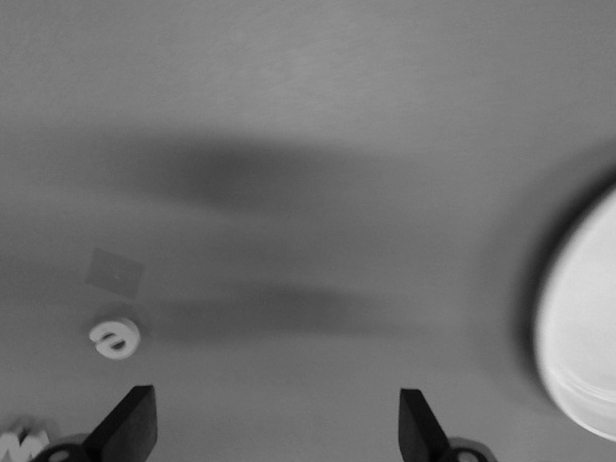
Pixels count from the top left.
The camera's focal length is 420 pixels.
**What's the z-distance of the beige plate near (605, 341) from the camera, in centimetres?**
approx. 26.4 centimetres

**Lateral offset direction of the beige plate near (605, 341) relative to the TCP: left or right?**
right

